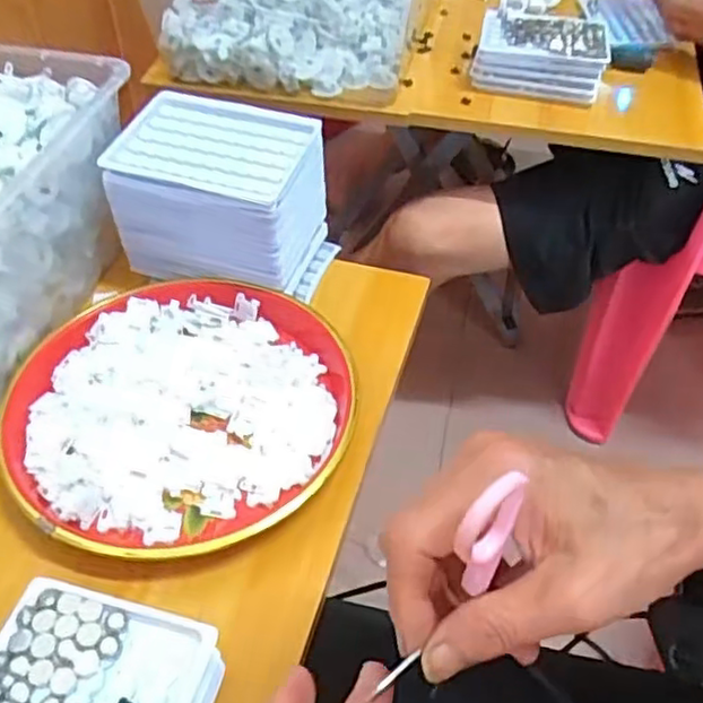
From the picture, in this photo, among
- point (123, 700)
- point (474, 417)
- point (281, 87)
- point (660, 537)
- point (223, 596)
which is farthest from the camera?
point (474, 417)

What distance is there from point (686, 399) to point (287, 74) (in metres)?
0.776

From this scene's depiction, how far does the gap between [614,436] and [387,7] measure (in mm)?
652

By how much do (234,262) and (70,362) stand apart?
0.131 metres

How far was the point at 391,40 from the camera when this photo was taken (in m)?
0.810

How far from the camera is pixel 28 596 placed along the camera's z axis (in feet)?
1.166

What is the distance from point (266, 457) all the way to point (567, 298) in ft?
1.891

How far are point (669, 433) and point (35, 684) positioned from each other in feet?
3.185

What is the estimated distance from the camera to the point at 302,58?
30.67 inches

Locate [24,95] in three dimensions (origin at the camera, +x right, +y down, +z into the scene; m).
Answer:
(-0.226, -0.177, 0.512)

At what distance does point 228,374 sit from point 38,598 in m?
0.197

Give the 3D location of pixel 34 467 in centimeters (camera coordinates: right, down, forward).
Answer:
(-19.2, 7.0, 45.0)

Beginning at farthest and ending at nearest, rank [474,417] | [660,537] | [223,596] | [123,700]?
[474,417]
[223,596]
[123,700]
[660,537]

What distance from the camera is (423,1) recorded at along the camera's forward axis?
87.6cm

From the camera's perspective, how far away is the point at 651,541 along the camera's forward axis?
0.240 m

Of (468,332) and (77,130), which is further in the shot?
(468,332)

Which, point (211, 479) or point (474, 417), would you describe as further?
point (474, 417)

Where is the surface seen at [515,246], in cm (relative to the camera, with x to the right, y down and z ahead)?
(19.0, -12.1, 85.8)

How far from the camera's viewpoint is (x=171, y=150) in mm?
518

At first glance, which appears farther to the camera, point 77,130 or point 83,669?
point 77,130

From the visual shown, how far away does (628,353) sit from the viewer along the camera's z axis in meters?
1.015

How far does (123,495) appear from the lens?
44.4 cm

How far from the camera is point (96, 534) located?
1.414ft
